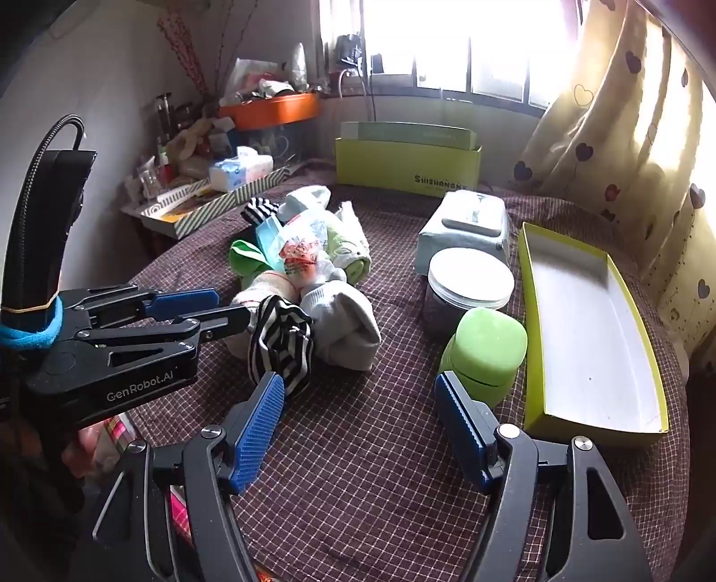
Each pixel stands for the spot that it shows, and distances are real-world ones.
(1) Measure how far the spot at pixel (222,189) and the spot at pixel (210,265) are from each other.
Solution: roughly 12.9 in
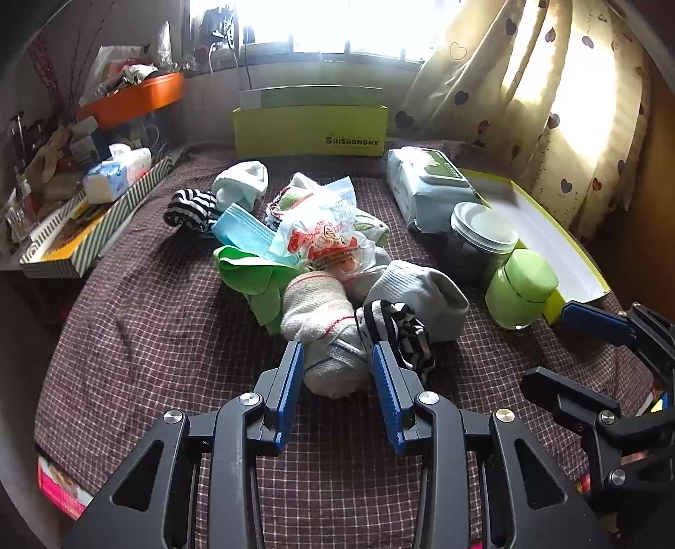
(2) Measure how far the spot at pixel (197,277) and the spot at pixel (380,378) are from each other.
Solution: roughly 7.9 in
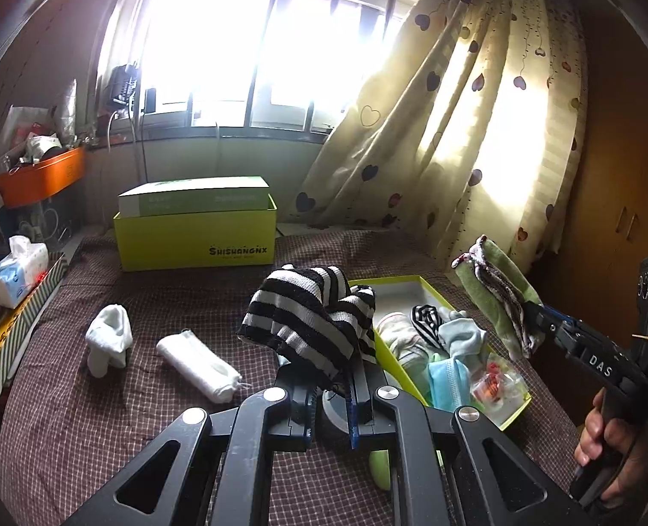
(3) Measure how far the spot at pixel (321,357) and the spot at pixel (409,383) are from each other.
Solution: roughly 8.0 in
